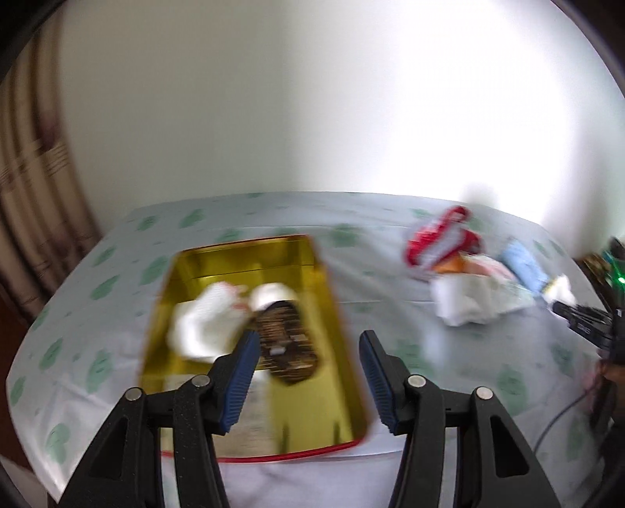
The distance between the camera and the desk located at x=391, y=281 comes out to 0.30 m.
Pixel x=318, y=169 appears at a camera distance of 0.47 m.
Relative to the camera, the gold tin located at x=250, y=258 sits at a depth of 0.30 m.
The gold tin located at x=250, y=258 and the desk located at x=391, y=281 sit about 0.18 m from each other.
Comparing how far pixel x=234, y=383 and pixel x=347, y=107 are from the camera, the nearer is pixel x=234, y=383.
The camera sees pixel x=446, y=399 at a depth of 0.07 m.
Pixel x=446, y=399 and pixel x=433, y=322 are 0.20 m apart.
